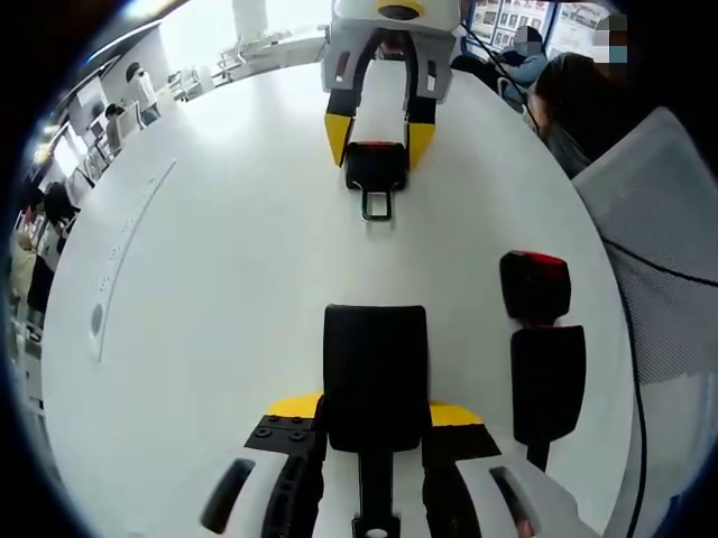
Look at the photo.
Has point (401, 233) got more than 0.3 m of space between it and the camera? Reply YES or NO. NO
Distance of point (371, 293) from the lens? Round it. Measured from the camera, point (371, 293) is 0.15 m away.
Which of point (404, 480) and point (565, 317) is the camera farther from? From the camera's viewpoint, the farther of point (404, 480) and point (565, 317) is point (565, 317).
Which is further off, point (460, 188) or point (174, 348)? Looking at point (460, 188) and point (174, 348), the one further back is point (460, 188).
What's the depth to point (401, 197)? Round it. From the viewpoint of this photo, point (401, 197) is 0.18 m away.
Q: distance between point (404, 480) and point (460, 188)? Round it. Point (404, 480) and point (460, 188) sit about 0.23 m from each other.
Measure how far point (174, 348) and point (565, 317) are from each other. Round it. The 3D distance between point (174, 348) and point (565, 317) comes to 0.31 m.
